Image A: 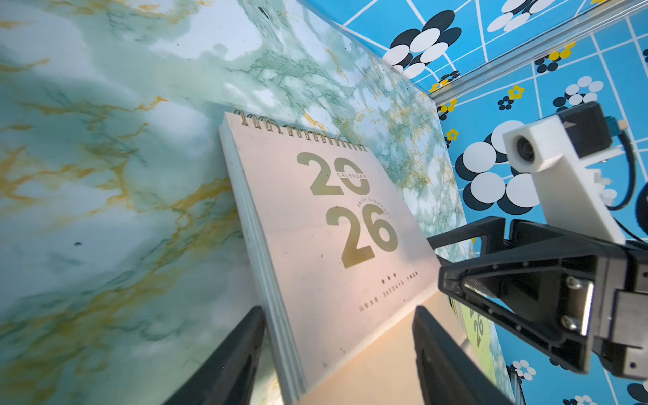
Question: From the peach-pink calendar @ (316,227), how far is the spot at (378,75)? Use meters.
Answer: 0.305 meters

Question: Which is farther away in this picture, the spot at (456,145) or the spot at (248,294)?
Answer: the spot at (456,145)

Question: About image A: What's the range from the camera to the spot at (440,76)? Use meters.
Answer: 0.581 meters

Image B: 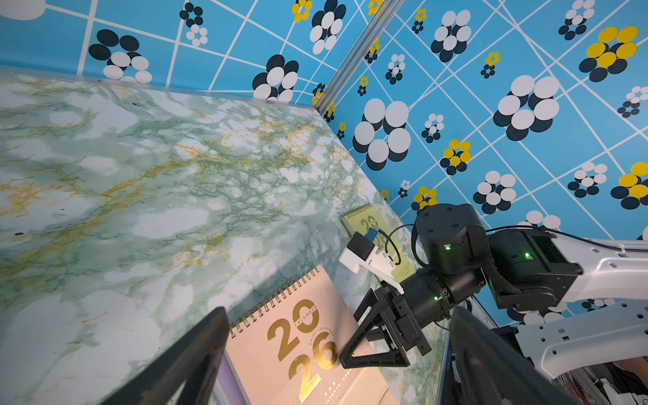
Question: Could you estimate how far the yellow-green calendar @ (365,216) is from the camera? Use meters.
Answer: 0.586 meters

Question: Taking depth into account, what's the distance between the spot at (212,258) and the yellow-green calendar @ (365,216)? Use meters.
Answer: 0.373 meters

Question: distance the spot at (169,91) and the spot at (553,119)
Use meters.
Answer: 0.857 meters

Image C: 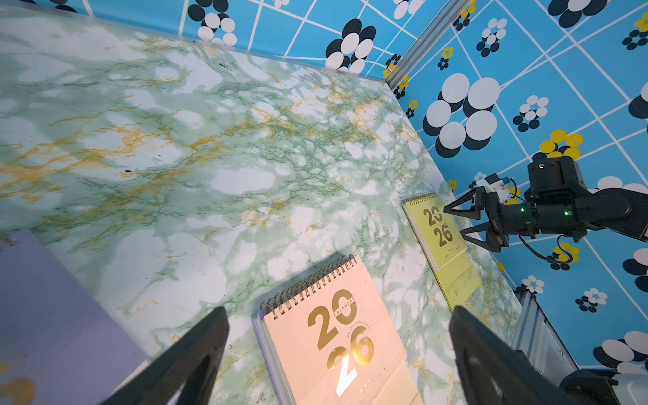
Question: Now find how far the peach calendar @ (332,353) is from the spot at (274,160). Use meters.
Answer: 0.258 meters

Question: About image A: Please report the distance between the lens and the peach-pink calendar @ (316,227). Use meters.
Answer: 0.132 meters

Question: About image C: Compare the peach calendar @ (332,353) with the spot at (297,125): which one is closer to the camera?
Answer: the peach calendar @ (332,353)

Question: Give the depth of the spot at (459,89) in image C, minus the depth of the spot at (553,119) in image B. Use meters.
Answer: 0.130 meters

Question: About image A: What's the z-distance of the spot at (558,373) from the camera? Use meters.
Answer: 0.554 meters

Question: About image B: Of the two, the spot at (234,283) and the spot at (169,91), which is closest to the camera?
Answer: the spot at (234,283)

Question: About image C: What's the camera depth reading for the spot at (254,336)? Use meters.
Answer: 0.244 meters

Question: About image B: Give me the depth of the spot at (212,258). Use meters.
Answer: 0.305 meters

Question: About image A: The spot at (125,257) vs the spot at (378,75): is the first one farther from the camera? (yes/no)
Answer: no

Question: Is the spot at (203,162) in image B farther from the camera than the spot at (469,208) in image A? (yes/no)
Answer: no

